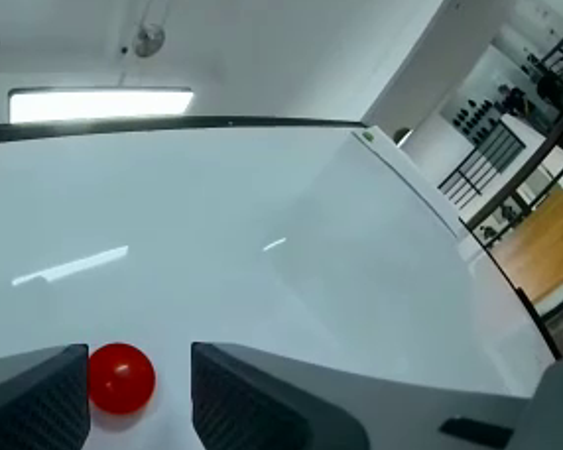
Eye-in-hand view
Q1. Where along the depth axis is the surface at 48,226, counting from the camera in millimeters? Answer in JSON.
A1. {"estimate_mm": 121}

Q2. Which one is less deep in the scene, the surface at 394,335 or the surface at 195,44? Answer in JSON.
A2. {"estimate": "surface at 394,335"}

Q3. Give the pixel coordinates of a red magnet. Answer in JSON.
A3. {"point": [121, 378]}

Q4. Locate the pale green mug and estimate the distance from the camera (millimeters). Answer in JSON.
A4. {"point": null, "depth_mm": null}

